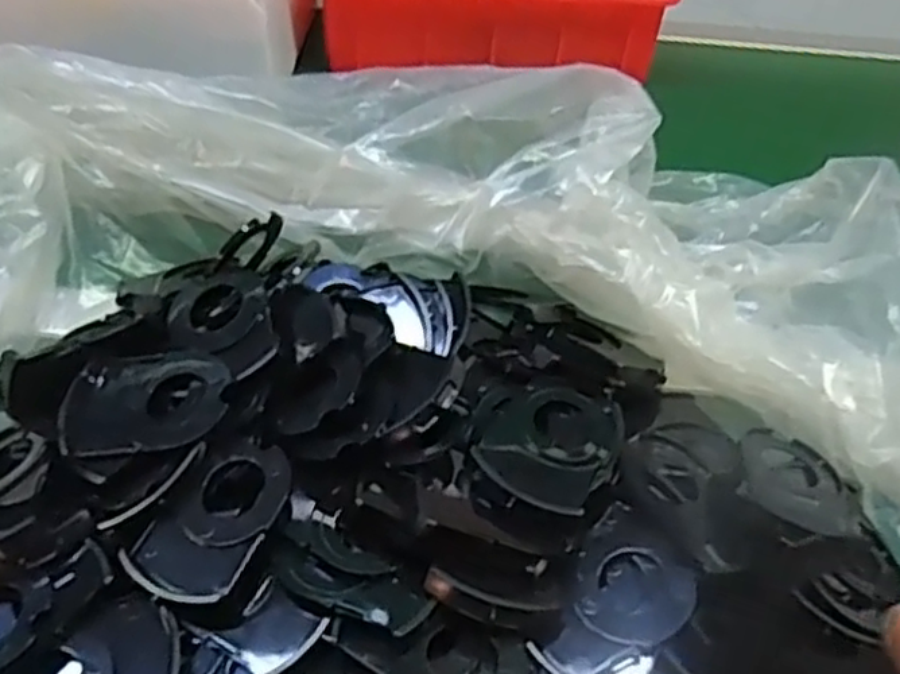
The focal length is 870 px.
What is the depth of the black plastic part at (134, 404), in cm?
41.8
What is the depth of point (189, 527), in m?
0.380
